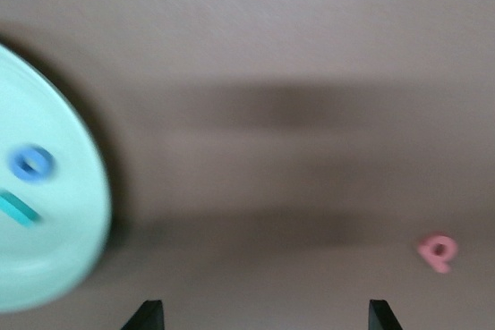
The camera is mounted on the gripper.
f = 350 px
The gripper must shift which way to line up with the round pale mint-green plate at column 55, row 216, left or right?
left
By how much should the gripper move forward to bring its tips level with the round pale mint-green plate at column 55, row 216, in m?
around 0.082 m
